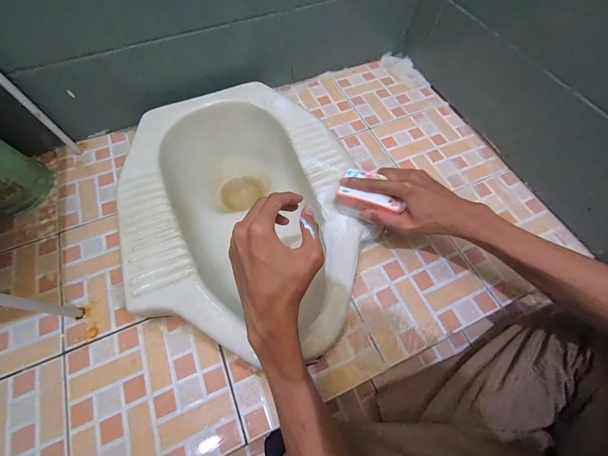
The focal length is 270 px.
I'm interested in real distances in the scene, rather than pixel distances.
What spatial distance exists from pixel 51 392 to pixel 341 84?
752 mm

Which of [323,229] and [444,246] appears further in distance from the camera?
[444,246]

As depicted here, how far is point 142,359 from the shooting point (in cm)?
38.1

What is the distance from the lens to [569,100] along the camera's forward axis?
418mm

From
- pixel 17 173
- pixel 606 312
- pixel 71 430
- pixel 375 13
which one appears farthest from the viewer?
pixel 375 13

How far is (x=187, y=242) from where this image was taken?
1.366ft

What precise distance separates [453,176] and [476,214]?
20.3cm

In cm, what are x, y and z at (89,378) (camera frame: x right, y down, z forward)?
(-28.9, 20.4, 37.2)

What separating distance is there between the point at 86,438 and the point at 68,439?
0.86 inches

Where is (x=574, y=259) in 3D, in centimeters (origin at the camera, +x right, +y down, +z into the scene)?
(32.3, 3.7, 32.3)

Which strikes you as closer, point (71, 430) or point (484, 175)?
point (71, 430)

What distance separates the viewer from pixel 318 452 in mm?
245

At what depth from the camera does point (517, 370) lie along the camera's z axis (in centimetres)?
41.0

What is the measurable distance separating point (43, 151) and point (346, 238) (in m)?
0.629

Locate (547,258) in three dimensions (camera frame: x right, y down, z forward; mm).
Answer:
(292, 36, 324)

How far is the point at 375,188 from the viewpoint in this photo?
0.373 metres

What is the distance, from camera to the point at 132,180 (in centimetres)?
45.8

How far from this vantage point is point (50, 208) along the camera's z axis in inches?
19.34

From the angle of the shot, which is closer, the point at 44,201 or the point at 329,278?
the point at 329,278

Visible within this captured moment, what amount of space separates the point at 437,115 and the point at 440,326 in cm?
45.2

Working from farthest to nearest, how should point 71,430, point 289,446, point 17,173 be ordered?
1. point 17,173
2. point 71,430
3. point 289,446

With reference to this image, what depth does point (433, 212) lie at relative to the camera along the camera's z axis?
353 mm

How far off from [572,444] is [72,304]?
29.77 inches
